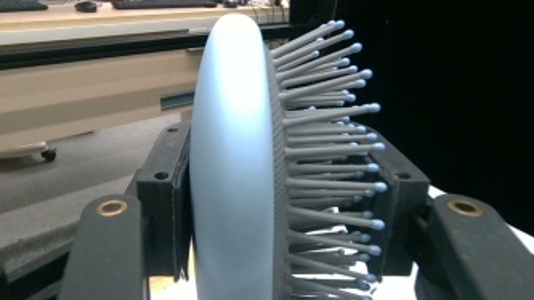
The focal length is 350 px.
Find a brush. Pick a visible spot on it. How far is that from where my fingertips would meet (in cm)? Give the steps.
Where the fingertips would meet: at (259, 151), depth ≈ 11.4 cm
Brush: at (278, 252), depth ≈ 7.4 cm
Forward = object depth - fingertip depth = 7.4 - 11.4 = -4.0 cm
Right of the fingertips ≈ 0.1 cm
Down from the fingertips ≈ 1.9 cm
Total distance = √(forward² + right² + down²) = √((-4.0)² + 0.1² + 1.9²) = 4.4 cm
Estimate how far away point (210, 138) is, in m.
0.074
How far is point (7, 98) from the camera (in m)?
1.123
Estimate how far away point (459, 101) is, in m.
1.143
